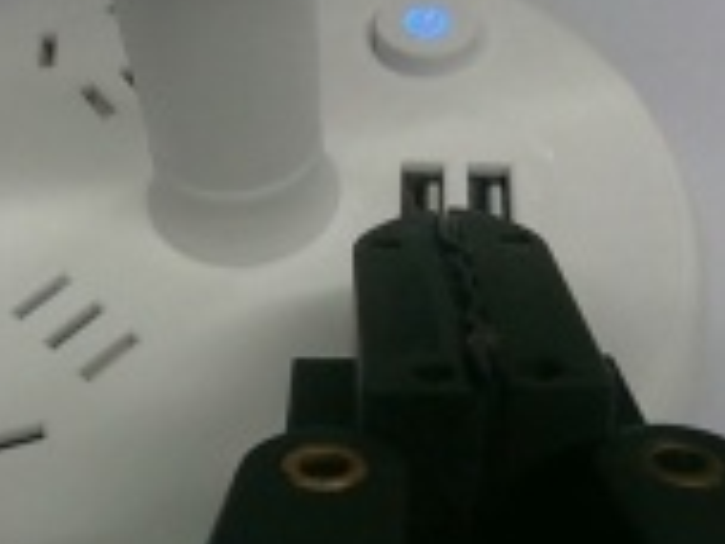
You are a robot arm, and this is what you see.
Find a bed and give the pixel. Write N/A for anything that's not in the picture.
N/A
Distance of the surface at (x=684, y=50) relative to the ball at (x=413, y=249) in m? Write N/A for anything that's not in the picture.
N/A
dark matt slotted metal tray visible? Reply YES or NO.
NO
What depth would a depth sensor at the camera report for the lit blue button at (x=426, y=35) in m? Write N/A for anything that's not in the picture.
From the viewpoint of this photo, the lit blue button at (x=426, y=35) is 0.151 meters away.
